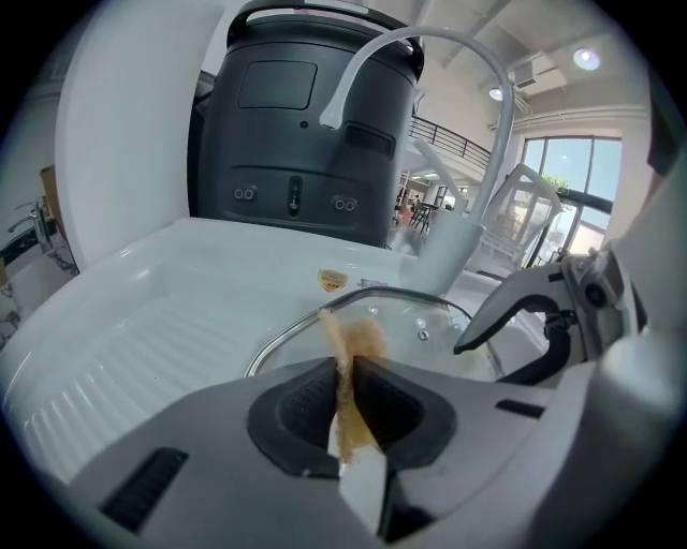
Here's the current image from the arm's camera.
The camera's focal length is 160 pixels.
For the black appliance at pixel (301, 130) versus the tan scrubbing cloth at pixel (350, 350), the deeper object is the black appliance.
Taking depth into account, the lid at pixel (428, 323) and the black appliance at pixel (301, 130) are 414mm apart.
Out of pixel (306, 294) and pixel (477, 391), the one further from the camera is pixel (306, 294).
